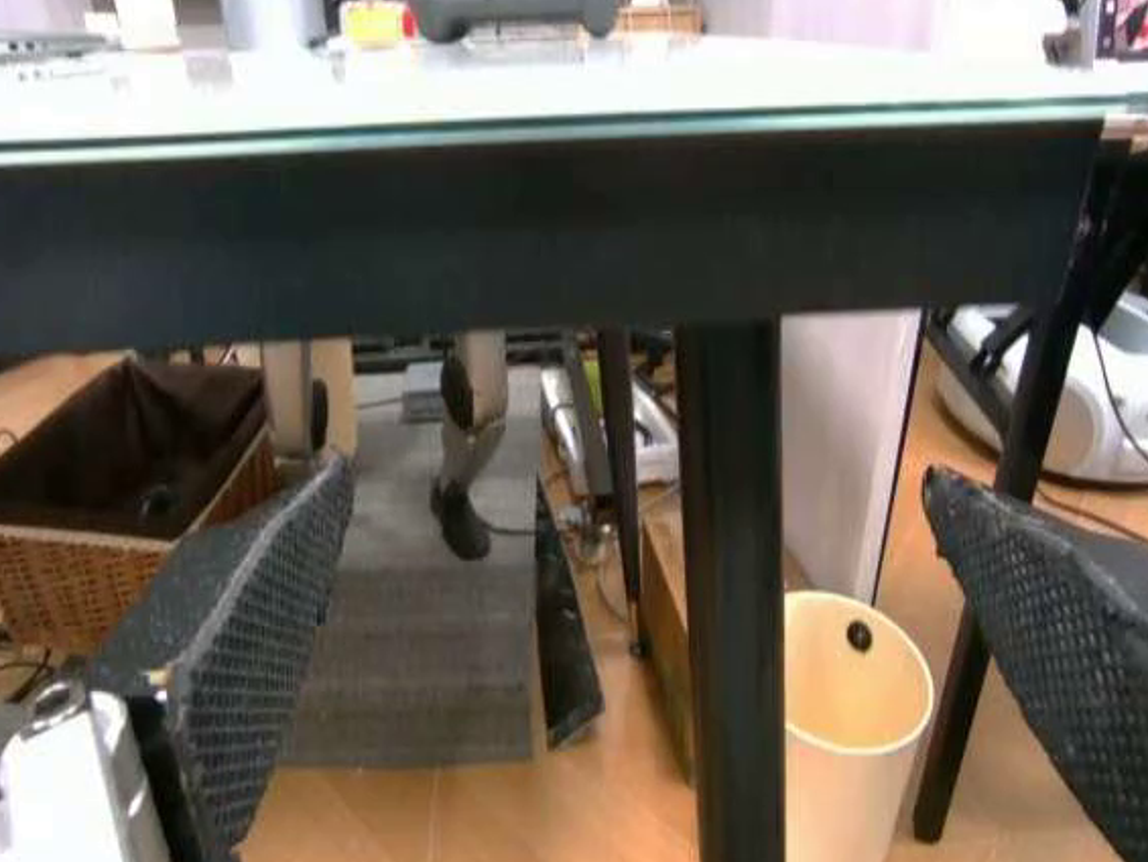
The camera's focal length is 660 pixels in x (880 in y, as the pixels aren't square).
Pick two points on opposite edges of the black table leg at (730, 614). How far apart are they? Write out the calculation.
Physical size ≈ 4.5 cm
Edges: (686, 615), (780, 614)
Apparent size = √((780 − 686)² + (615 − 614)²) = 94 px
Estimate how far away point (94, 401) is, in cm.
117.4
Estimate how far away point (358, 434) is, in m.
1.60
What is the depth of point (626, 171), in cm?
17.5
